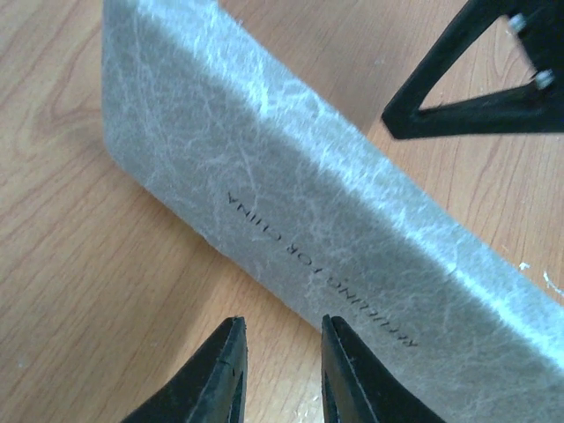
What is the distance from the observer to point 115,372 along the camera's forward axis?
11.7 cm

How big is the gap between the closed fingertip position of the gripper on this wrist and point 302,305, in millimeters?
21

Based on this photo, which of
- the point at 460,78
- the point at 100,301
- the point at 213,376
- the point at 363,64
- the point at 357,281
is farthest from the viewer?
the point at 460,78

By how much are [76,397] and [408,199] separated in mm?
119

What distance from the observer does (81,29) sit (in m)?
0.150

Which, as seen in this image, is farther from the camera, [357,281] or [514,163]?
[514,163]

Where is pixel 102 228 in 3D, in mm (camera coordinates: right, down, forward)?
(-66, 6, 129)

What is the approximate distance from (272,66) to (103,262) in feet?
0.316

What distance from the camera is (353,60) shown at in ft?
0.656

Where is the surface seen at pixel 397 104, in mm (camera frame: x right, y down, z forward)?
(53, -48, 154)

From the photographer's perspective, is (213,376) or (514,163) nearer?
(213,376)

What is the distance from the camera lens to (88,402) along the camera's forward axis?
4.42 inches

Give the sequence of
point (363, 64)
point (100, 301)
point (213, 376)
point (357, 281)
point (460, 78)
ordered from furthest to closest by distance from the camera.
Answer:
point (460, 78) → point (363, 64) → point (100, 301) → point (357, 281) → point (213, 376)

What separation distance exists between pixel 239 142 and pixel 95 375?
0.096m

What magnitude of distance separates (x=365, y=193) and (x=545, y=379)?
60 millimetres

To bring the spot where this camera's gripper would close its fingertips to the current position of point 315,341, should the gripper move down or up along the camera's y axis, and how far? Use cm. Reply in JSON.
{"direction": "down", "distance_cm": 1.9}

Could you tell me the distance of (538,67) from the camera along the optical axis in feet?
0.368

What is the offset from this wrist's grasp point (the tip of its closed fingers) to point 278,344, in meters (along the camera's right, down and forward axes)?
(-0.002, 0.018, 0.043)

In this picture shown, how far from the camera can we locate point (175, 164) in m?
0.095

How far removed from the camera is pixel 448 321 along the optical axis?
0.081m

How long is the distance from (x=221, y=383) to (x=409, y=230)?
0.161 ft

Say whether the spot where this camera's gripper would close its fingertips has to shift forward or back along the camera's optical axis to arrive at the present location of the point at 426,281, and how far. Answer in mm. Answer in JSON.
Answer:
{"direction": "back", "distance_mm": 19}

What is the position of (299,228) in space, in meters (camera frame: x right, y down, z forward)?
(0.005, 0.004, 0.086)

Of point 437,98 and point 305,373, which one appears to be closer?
point 305,373

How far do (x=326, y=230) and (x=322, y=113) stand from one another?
27mm

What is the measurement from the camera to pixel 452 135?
0.148 metres

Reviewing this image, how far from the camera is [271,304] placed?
0.142 metres
